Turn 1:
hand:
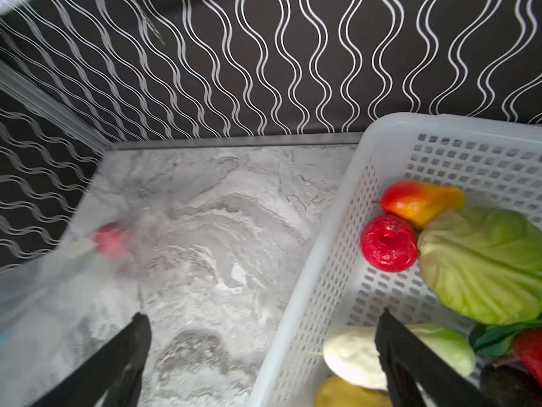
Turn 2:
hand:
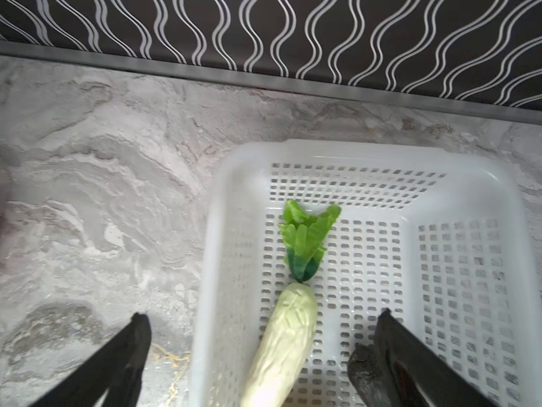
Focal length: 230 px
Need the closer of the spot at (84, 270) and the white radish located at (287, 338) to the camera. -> the white radish located at (287, 338)
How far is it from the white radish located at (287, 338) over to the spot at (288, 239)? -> 0.098m
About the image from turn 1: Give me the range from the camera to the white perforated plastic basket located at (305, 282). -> 0.214m
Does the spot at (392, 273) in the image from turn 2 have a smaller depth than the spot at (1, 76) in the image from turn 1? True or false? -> true
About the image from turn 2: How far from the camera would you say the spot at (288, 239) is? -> 0.278m
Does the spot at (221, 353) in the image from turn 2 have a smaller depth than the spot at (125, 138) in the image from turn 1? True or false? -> true
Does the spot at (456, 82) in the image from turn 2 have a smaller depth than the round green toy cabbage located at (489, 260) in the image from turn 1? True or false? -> false
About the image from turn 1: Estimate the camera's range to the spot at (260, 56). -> 0.326m
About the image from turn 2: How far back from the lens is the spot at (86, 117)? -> 0.312m
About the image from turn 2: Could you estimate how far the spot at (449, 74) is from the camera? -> 0.316m
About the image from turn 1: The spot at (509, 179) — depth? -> 0.235m
